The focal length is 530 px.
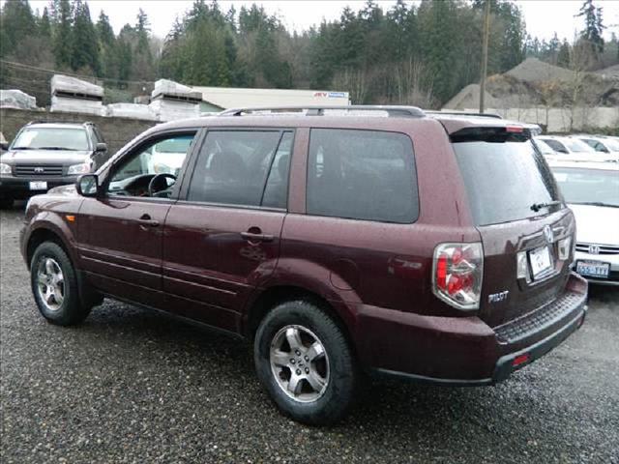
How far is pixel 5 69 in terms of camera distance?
45469 millimetres

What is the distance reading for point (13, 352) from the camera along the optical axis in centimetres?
406

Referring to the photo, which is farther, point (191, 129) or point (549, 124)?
point (549, 124)

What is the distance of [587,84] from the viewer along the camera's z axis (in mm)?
41406

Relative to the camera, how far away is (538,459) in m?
2.79

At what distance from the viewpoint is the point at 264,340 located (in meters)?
3.20

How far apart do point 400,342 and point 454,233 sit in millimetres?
598

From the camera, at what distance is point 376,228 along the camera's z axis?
270 centimetres

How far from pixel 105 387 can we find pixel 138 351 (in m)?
0.61

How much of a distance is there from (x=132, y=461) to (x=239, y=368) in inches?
46.9

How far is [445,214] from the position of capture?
255 centimetres

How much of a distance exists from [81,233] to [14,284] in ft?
7.26

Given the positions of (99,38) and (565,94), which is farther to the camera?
(99,38)

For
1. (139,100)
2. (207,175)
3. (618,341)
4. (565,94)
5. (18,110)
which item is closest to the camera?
(207,175)

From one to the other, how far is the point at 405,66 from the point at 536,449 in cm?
5800

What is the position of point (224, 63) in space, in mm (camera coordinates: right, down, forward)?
(-10188, -20317, 64125)

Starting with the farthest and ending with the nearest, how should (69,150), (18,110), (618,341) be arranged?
(18,110) → (69,150) → (618,341)

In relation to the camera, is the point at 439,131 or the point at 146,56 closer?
the point at 439,131

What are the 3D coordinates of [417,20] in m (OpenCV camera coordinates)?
(13.29, -26.03, 65.62)

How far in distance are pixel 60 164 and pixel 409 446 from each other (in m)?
9.02

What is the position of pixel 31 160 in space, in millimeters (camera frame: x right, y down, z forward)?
(-5138, -1314, 9844)

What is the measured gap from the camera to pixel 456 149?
8.89ft

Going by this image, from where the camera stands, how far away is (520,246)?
8.96ft
